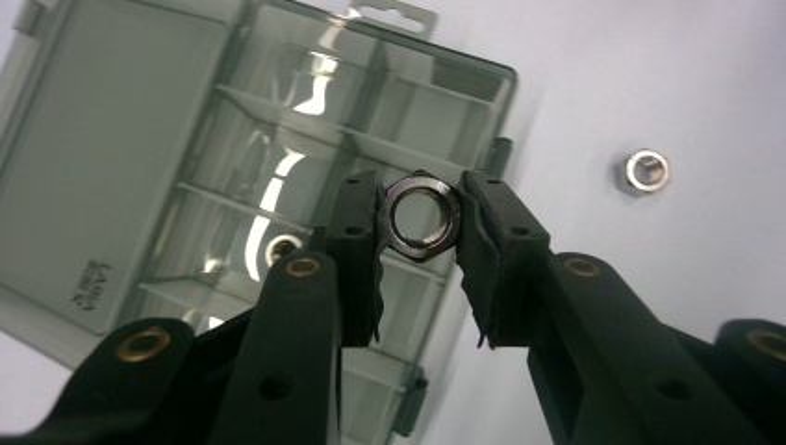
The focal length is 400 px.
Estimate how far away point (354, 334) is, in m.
0.088
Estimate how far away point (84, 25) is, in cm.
23.1
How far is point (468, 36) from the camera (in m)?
0.219
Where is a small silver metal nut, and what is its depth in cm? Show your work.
Pixel: (642, 171)
Endpoints: (644, 149), (644, 193)
Size in the image = 193 - 149 = 44 px
Physical size ≈ 2.2 cm
Distance from the camera = focal length * physical size / size in the image = 400 * 2.2 / 44 = 20.0 cm
